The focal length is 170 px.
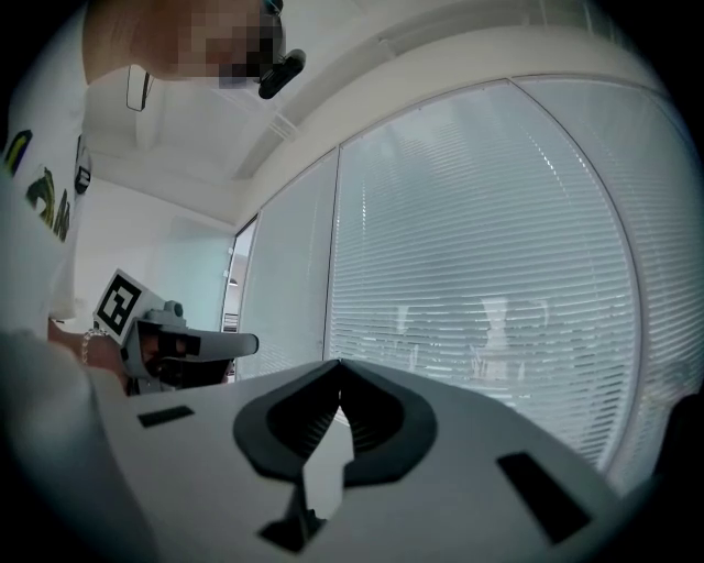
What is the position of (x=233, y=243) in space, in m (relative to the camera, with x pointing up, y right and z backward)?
(0.543, -1.754, -2.154)

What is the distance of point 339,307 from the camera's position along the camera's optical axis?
0.69 metres

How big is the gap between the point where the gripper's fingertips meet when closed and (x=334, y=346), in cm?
61.2

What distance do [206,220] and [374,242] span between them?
8.620ft

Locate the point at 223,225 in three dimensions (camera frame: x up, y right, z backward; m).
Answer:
(0.806, -1.900, -2.062)

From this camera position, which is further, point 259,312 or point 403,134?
point 259,312

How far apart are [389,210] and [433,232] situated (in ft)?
0.69

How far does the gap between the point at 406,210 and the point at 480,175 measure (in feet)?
0.96

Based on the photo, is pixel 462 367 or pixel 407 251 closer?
pixel 462 367

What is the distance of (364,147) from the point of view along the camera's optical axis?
0.80 m

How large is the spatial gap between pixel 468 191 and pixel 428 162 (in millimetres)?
222

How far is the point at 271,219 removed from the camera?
4.396 ft

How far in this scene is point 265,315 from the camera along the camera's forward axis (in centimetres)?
107.9

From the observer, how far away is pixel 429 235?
1.688ft

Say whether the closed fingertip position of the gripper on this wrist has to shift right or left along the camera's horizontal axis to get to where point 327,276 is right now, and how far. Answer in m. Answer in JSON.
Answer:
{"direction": "left", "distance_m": 0.106}

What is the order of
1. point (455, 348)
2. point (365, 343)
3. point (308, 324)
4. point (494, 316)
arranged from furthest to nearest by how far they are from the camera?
point (308, 324), point (365, 343), point (455, 348), point (494, 316)

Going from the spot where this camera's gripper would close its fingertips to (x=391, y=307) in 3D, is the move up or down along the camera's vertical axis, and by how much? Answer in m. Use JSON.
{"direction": "down", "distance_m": 0.042}

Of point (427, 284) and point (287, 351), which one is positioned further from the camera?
point (287, 351)

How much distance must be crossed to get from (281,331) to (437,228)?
95.6 centimetres

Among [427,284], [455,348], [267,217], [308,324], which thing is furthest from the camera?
[267,217]

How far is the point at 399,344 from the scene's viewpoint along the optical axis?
51.0cm

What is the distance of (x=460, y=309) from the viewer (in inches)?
16.57

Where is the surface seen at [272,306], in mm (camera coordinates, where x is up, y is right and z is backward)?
(-176, -526, -1039)

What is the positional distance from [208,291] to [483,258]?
2.75m

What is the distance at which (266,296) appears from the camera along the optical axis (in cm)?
111.2

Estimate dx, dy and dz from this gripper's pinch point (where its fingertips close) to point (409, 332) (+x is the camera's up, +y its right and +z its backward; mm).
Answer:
(-115, 193, -393)

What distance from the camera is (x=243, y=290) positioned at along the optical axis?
56.18 inches
